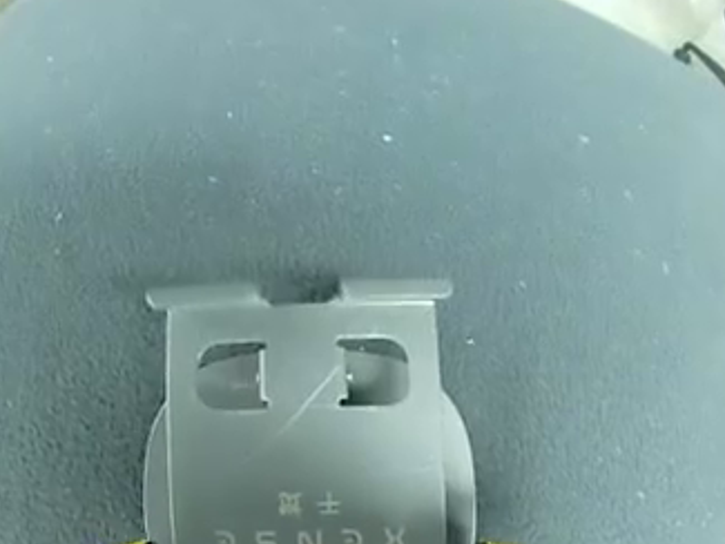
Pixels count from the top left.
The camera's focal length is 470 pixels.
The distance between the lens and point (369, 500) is 3 in.
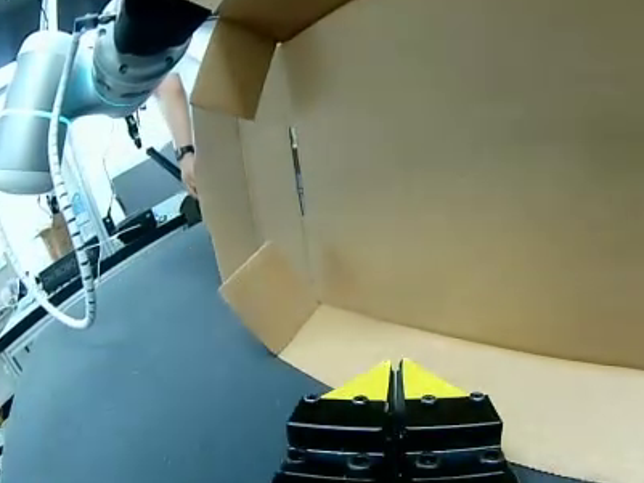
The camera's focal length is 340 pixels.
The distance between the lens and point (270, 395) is 5 in.
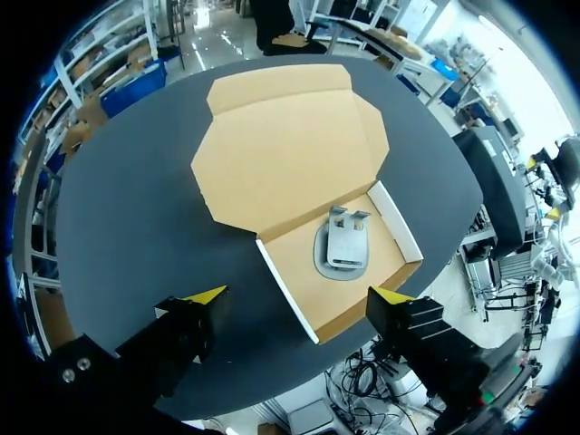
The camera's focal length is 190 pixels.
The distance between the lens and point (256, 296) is 9 in.
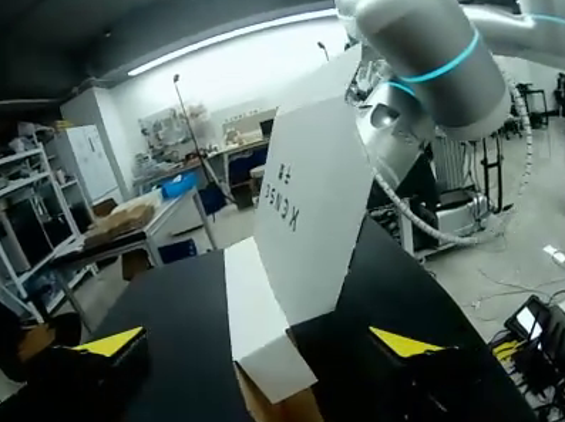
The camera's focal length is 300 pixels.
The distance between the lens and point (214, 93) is 171 in.
